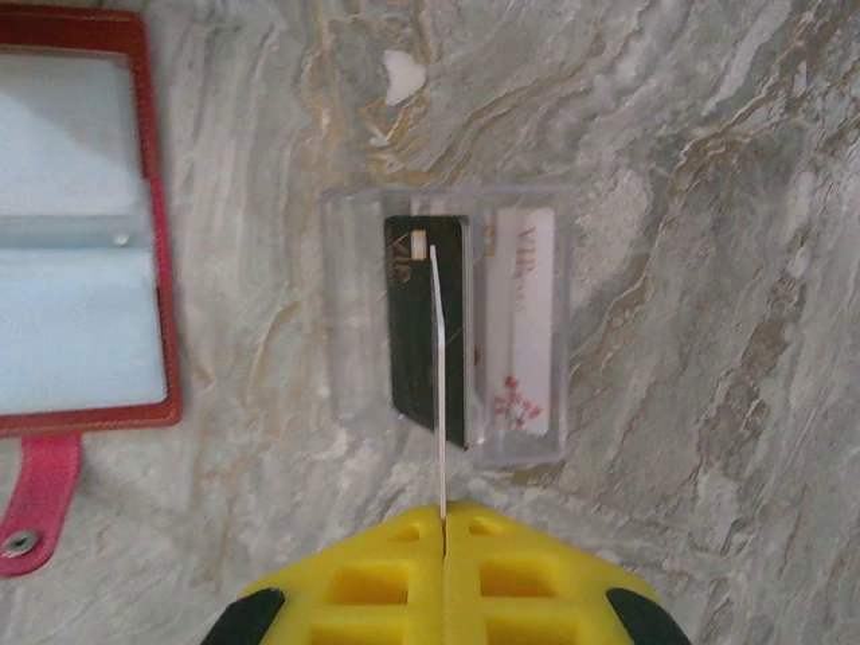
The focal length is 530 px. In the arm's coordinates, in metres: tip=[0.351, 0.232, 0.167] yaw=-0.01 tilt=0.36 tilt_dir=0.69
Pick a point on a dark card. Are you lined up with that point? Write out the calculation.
Dark card: pixel (410, 234)
Where the gripper would land: (341, 336)
Gap right in the picture ≈ 0.027 m
Gap up in the picture ≈ 0.044 m
Picture right, in the arm's axes = (cos(yaw), sin(yaw)) = (cos(-0.01), sin(-0.01)) = (1.000, -0.010)
Picture up, in the arm's axes = (-sin(yaw), cos(yaw)) = (0.010, 1.000)
Move = gap right × picture right + gap up × picture up = 0.027 × (1.000, -0.010) + 0.044 × (0.010, 1.000) = (0.027, 0.044) m
Target = tip + move = (0.351, 0.232) + (0.027, 0.044) = (0.378, 0.276) m
Distance to move = √(0.027² + 0.044²) = 0.052 m
Lined up (within 0.02 m)? 0.052 ≥ 0.02, so no
